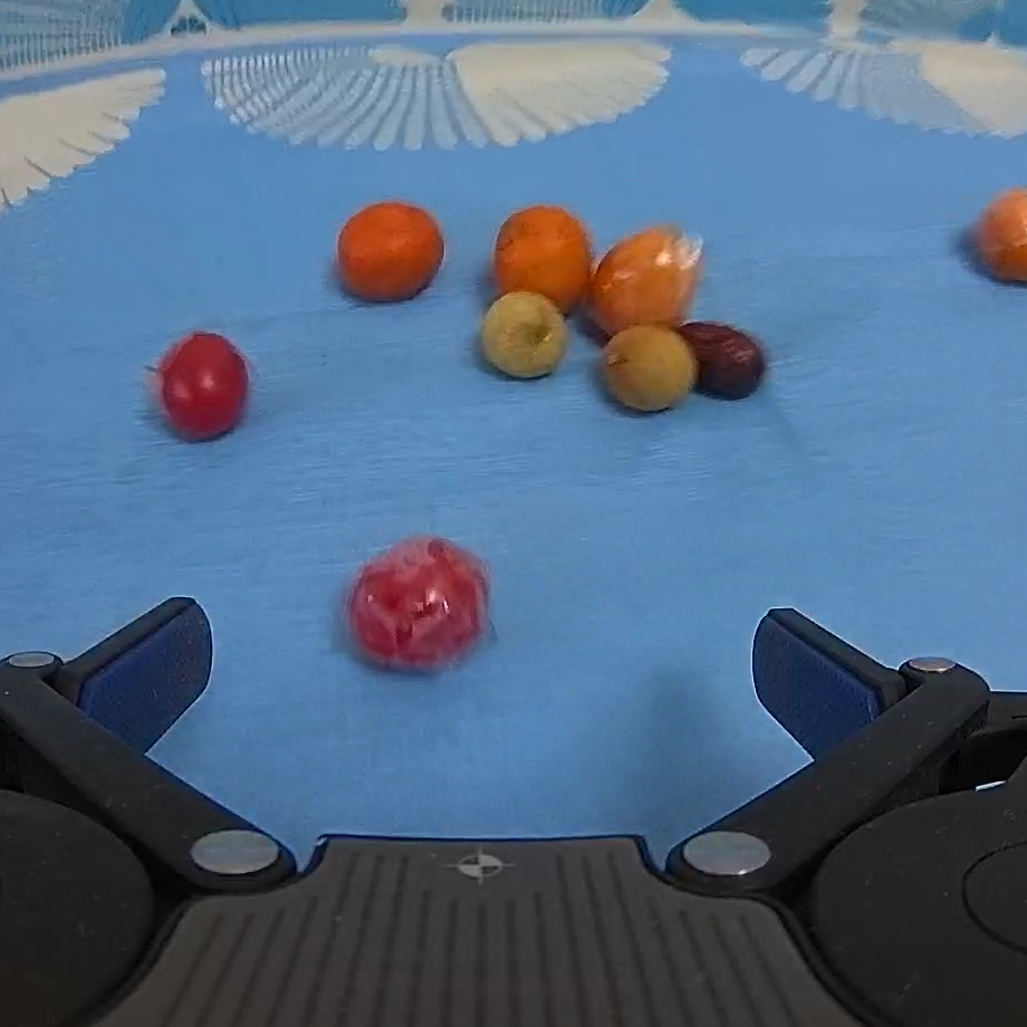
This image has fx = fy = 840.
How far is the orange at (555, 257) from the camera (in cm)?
26.6
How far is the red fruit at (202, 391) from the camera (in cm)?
24.3
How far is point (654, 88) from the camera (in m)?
0.415
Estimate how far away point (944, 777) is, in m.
0.075
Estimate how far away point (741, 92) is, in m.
0.415
